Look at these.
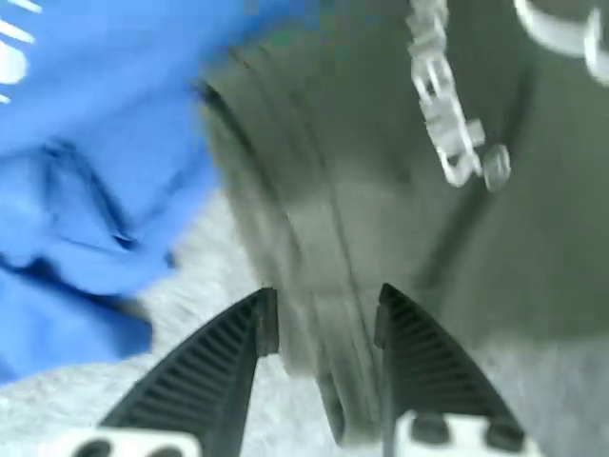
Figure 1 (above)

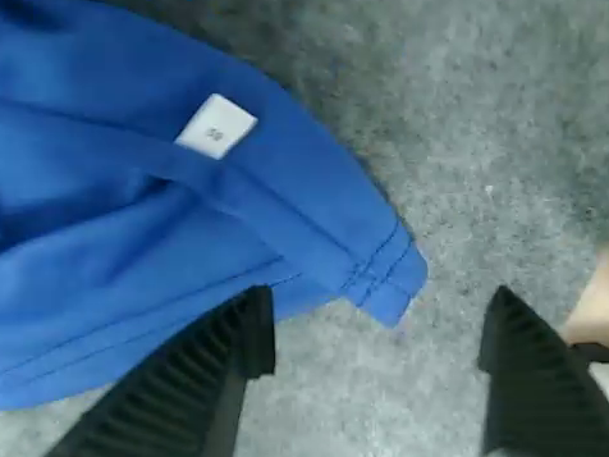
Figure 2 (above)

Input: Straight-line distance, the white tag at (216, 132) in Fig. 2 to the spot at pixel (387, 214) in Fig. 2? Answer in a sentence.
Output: The estimated distance from the spot at pixel (387, 214) in Fig. 2 to the white tag at (216, 132) in Fig. 2 is 5.4 cm.
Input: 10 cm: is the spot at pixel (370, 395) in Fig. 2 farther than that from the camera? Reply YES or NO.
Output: YES.
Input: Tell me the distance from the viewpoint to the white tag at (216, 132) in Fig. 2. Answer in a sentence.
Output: From where the picture was taken, the white tag at (216, 132) in Fig. 2 is about 15.8 cm away.
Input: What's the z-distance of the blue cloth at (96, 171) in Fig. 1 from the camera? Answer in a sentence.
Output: In camera coordinates, the blue cloth at (96, 171) in Fig. 1 has a depth of 16.7 cm.
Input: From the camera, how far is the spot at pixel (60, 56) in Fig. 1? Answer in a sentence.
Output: Looking through the camera, the spot at pixel (60, 56) in Fig. 1 is about 13.1 cm away.
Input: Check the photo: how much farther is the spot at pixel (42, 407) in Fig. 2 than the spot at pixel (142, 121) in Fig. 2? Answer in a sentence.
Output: The depth offset of the spot at pixel (42, 407) in Fig. 2 relative to the spot at pixel (142, 121) in Fig. 2 is 3.7 cm.
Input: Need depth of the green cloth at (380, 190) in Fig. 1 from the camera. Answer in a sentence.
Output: From the lens, the green cloth at (380, 190) in Fig. 1 is about 16.1 cm away.
